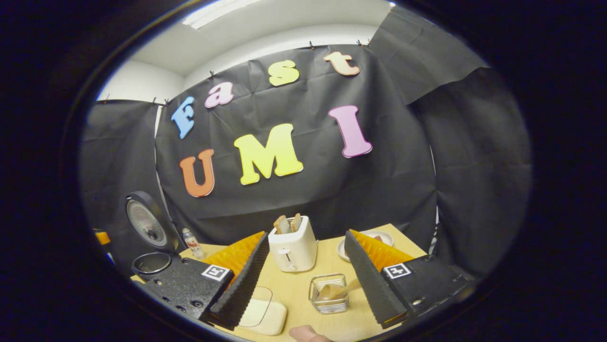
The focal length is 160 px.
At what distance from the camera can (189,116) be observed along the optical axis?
801 mm

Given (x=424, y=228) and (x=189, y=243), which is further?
(x=424, y=228)

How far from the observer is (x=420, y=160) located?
685mm

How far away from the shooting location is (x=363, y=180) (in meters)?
0.761

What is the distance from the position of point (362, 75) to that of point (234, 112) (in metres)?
0.837

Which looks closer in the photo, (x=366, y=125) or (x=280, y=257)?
(x=280, y=257)

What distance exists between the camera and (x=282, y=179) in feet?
2.552

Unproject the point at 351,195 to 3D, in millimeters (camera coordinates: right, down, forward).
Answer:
(249, 123, 763)

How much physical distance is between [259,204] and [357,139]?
0.637 m

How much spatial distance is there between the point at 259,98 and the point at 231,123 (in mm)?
238

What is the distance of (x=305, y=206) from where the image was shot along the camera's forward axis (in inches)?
29.92

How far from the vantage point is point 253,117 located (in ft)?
2.607

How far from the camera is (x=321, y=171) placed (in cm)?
75.4

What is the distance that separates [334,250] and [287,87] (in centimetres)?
97.9

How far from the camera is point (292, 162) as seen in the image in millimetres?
773

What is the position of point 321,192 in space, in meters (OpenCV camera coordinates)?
(0.089, 0.099, 0.754)

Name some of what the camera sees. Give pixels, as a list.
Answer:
- chopstick holder (328, 293)

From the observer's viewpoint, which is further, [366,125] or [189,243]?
[366,125]
